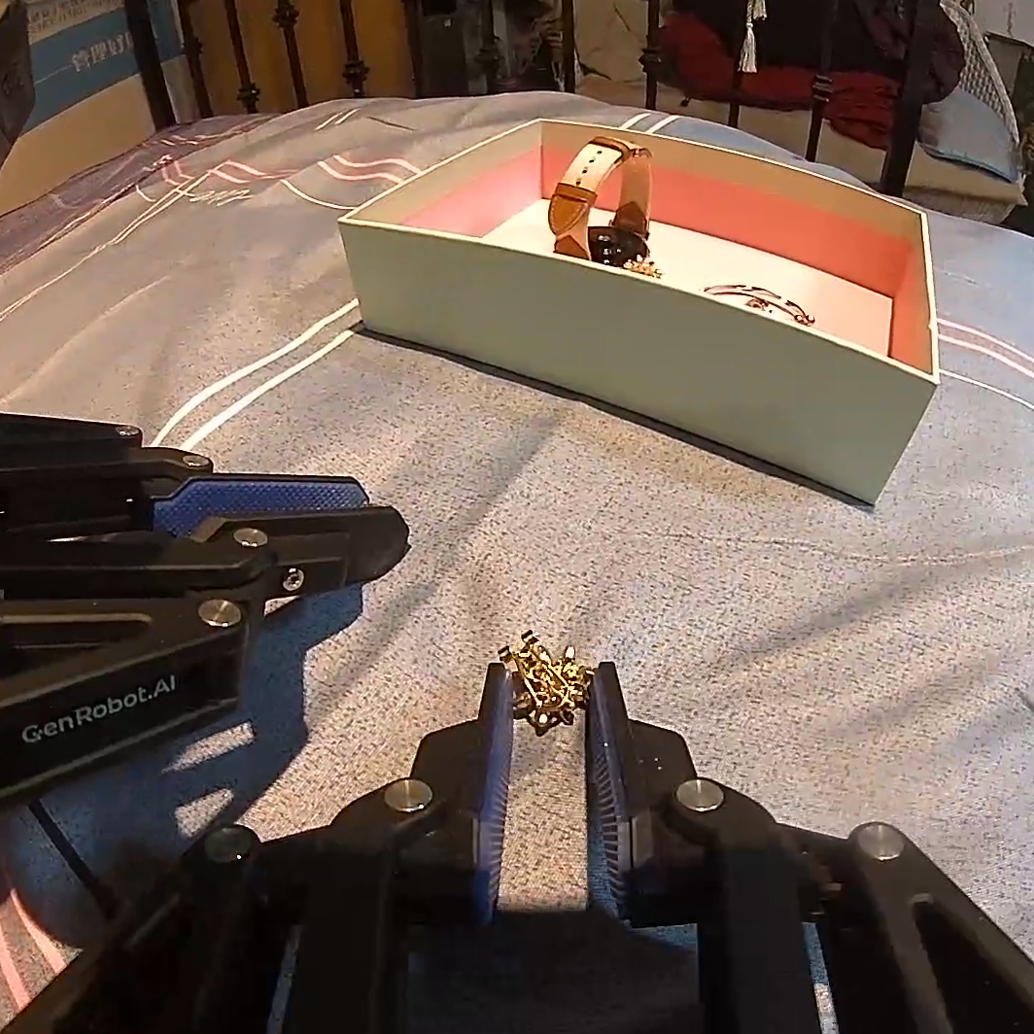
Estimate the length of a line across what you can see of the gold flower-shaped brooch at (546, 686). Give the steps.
Physical size: about 2.1 cm
Edge pixels: (504, 649), (576, 712)
Size in pixels = sqrt((576 - 504)^2 + (712 - 649)^2) = 96 px
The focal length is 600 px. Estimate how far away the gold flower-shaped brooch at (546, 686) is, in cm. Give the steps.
Depth = focal length * physical size / size in pixels = 600 * 2.1 / 96 = 13.1 cm
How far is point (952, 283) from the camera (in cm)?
24.4
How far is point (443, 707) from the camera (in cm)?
12.3
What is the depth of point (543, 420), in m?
0.183
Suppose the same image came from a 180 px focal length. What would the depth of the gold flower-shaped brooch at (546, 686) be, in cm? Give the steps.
Depth = focal length * physical size / size in pixels = 180 * 2.1 / 96 = 3.9 cm
